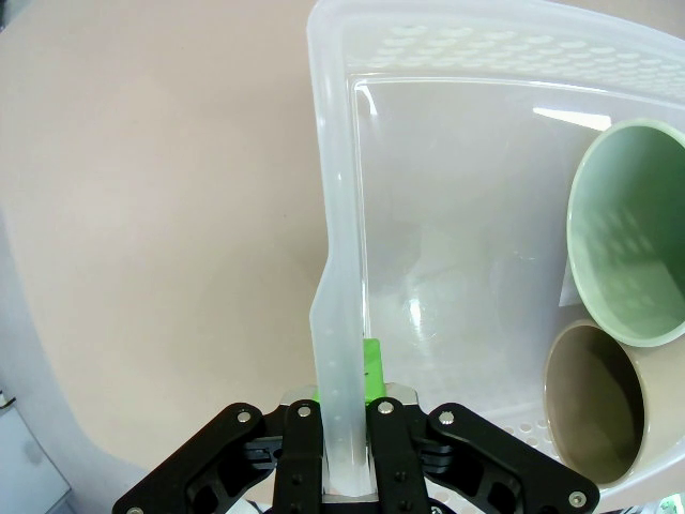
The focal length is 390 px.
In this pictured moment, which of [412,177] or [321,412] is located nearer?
[321,412]

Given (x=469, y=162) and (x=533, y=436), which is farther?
(x=533, y=436)

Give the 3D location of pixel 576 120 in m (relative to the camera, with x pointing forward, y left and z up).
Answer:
(0.185, -0.135, 0.082)

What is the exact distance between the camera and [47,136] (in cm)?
29.2

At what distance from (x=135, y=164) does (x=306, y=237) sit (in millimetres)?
156

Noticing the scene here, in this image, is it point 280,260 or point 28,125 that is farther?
point 28,125

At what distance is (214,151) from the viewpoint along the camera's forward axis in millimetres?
253

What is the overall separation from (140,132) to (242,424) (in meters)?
0.25

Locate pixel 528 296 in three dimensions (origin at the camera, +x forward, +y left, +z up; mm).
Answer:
(228, -119, -22)

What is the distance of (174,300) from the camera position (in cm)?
30.5

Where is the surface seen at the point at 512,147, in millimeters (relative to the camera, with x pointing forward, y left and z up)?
(199, -96, 65)

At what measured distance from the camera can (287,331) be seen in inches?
11.21

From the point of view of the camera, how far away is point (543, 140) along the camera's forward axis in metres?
0.19

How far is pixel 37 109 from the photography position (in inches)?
11.26

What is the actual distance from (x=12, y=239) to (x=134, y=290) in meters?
0.23

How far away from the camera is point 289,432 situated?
3.95 inches

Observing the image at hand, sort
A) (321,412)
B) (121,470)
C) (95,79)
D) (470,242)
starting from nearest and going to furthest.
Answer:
(321,412) < (470,242) < (95,79) < (121,470)

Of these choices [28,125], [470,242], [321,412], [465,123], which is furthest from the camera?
[28,125]

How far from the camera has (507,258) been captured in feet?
0.73

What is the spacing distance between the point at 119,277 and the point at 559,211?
35.5cm

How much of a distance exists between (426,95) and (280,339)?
0.20 meters

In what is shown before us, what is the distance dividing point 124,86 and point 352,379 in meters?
0.29

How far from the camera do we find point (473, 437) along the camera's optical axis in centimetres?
9.3
